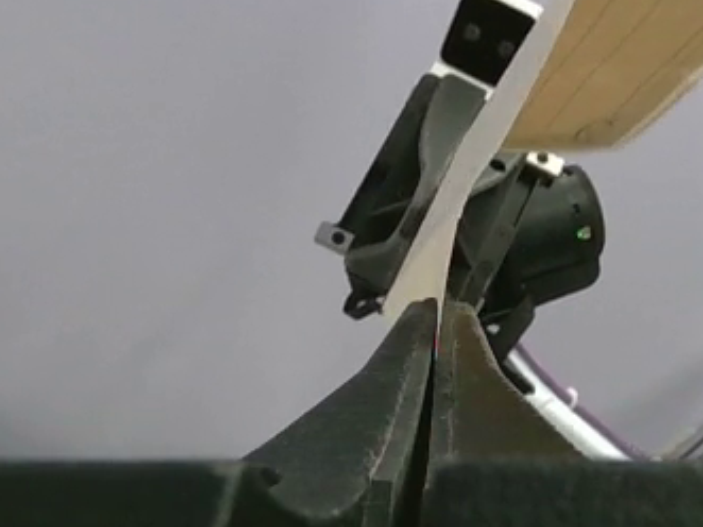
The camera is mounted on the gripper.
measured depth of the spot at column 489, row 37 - 39.4 cm
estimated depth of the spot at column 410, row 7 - 73.7 cm
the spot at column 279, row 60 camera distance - 74.9 cm
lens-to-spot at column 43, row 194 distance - 78.3 cm
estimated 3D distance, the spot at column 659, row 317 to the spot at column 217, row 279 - 45.9 cm
